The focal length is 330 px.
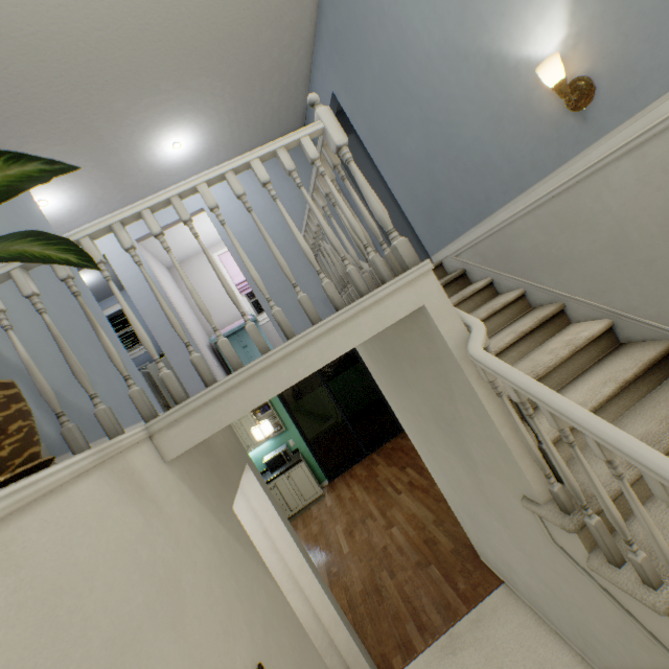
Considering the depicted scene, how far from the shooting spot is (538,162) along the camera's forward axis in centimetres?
200

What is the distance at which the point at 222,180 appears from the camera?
150 cm

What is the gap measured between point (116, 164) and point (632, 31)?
400 centimetres

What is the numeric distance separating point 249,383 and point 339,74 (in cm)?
334

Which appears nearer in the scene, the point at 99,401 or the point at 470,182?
the point at 99,401

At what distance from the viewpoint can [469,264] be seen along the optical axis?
302cm

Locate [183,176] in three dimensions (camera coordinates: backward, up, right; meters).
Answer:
(-4.09, 1.93, -1.85)

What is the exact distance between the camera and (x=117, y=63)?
99.2 inches

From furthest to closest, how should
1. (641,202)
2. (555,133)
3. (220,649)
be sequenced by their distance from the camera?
1. (555,133)
2. (641,202)
3. (220,649)

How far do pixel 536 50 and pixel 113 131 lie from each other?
3321mm

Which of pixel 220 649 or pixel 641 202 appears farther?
pixel 641 202

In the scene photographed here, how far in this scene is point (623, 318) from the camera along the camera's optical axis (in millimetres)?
2035

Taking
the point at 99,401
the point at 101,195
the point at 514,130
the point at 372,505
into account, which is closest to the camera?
the point at 99,401

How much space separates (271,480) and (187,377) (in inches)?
120

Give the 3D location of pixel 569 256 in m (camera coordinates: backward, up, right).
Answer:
(-2.15, 0.50, 1.51)

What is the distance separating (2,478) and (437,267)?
335 centimetres

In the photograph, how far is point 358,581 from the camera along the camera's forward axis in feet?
12.6

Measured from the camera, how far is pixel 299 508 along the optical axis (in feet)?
20.2

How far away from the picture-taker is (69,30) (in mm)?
2184

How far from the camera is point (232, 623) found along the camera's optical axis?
43.7 inches

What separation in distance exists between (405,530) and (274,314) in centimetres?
393

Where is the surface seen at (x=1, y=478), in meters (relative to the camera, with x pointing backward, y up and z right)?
(-0.70, -0.30, -0.70)

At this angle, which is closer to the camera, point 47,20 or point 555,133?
point 555,133
